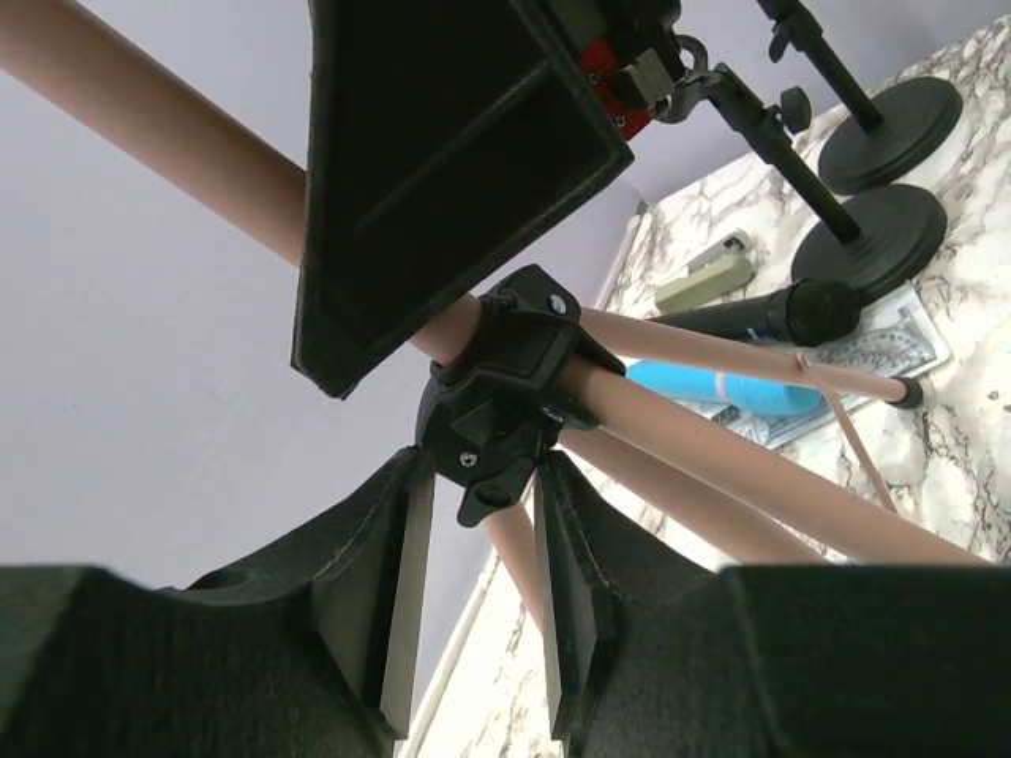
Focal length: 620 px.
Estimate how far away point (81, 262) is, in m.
0.496
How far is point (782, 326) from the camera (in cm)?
44.5
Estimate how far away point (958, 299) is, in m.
0.389
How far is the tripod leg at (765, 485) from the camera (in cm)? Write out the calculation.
True size ≈ 1.2 cm
Endpoints: (755, 506), (779, 457)
Apparent size = √((779 - 755)² + (506 - 457)²) = 55 px
Depth = focal length · true size / apparent size = 620 · 1.2 / 55 = 13.5 cm
